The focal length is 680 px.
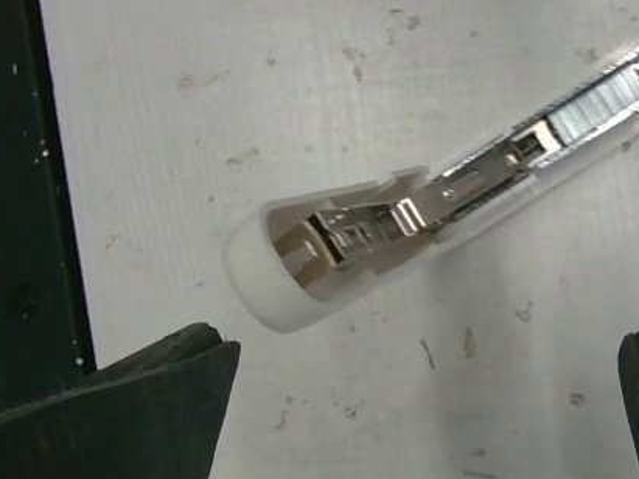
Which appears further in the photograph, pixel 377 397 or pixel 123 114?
pixel 123 114

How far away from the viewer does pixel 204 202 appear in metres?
0.282

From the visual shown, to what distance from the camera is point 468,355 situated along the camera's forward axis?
25.0cm

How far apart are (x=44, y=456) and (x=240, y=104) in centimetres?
20.5

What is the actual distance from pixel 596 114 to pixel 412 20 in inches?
3.15

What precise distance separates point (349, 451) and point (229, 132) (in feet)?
0.440

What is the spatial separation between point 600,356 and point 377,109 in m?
0.125

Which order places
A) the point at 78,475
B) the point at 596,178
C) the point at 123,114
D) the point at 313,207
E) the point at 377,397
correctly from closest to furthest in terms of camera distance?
the point at 78,475, the point at 313,207, the point at 596,178, the point at 377,397, the point at 123,114

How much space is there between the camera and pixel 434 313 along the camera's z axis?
0.832 feet

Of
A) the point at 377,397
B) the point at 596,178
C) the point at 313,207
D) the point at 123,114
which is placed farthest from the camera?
the point at 123,114

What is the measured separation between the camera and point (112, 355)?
0.974 feet

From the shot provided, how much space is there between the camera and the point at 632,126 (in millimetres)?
229

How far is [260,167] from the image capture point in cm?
27.4

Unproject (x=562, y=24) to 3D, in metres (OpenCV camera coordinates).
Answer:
(0.088, -0.078, 0.236)

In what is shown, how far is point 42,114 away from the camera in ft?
0.992

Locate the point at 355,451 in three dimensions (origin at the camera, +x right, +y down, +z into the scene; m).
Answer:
(0.015, 0.084, 0.265)

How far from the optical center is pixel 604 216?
0.233 m

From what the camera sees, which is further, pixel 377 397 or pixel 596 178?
pixel 377 397

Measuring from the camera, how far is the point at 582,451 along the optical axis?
238 mm

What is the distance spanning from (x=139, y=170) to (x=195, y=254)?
41 millimetres

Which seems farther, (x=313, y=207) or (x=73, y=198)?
(x=73, y=198)

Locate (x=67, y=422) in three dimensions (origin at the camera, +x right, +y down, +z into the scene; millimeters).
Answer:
(-33, 24, 95)

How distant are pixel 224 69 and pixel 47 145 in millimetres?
84
